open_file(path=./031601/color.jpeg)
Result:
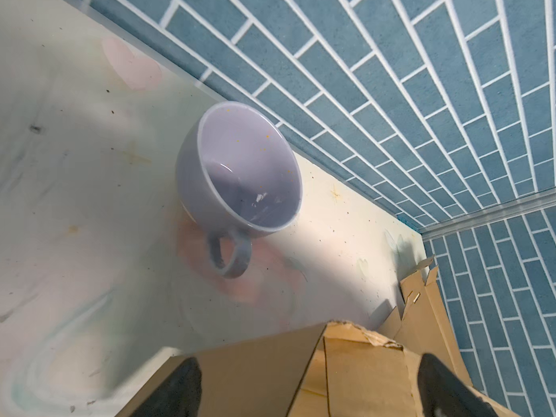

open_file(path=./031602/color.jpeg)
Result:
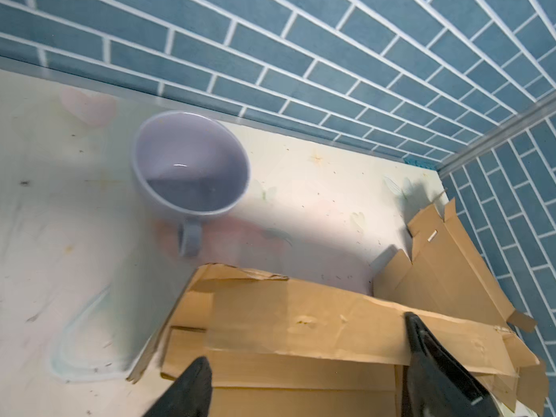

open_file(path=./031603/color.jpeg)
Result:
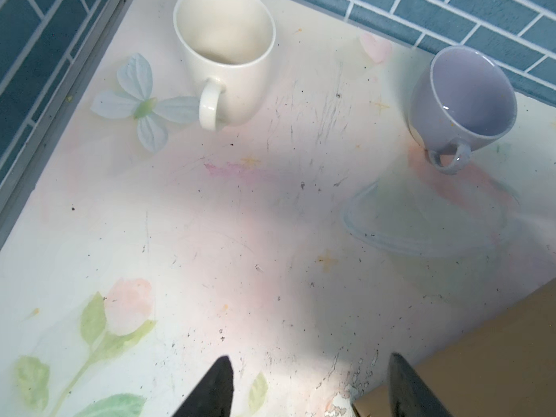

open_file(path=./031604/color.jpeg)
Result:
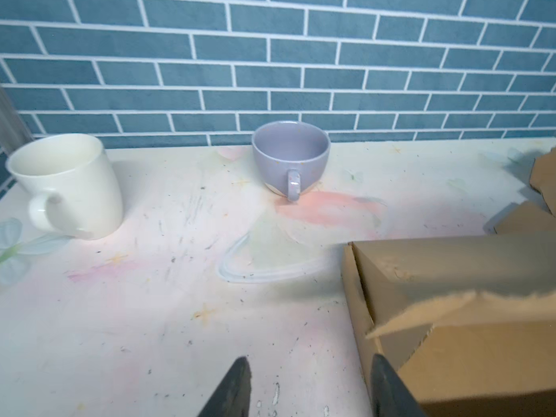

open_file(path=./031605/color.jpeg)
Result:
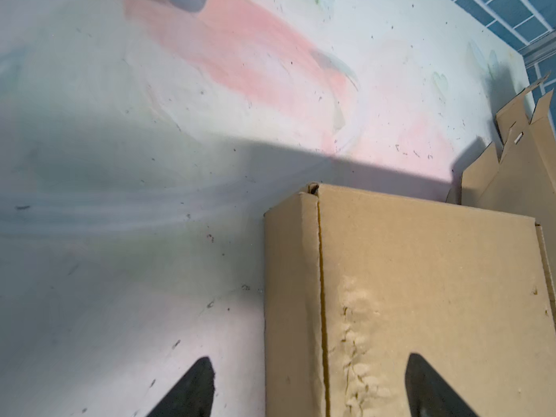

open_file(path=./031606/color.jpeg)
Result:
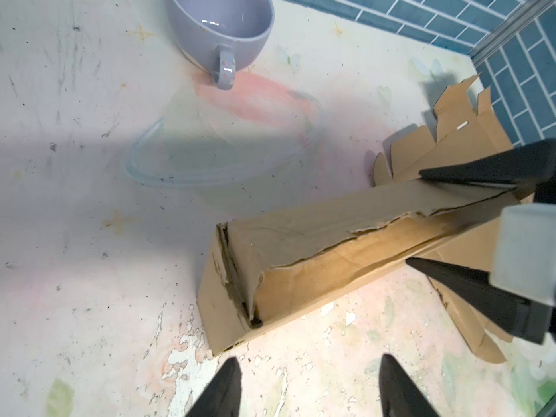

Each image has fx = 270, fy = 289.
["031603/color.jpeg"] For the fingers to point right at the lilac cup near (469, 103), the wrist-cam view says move up.
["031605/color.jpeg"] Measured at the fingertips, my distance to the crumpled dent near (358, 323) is four centimetres.
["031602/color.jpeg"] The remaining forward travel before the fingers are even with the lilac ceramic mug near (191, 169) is twenty-seven centimetres.
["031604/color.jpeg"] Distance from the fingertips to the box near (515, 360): thirty centimetres.
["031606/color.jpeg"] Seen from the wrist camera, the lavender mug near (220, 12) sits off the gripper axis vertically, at fifteen centimetres up.
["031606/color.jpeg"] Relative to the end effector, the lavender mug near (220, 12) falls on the left.
